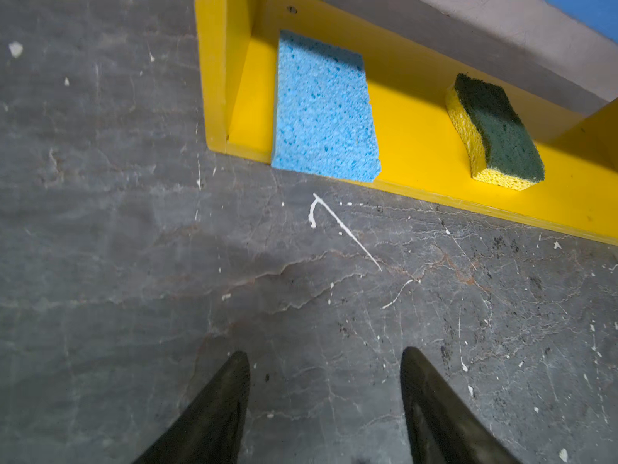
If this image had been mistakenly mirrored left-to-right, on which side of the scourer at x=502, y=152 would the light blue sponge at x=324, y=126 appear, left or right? right
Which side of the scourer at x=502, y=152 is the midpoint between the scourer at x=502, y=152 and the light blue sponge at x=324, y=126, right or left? left
